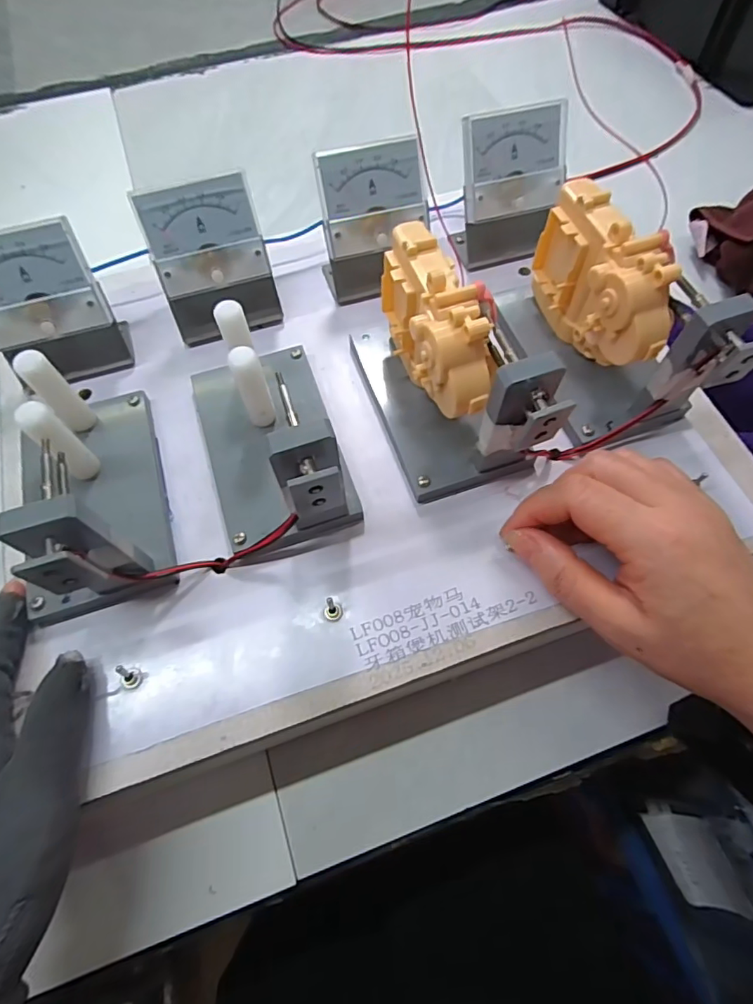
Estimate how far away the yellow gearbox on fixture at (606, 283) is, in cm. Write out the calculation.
Endpoints: (601, 186), (602, 366)
Real size ≈ 9.6 cm
Size in the image = √((602 − 601)² + (366 − 186)²) = 180 px
Focal length ≈ 510 px
Distance from the camera = focal length × real size / size in the image = 510 × 9.6 / 180 = 27.2 cm
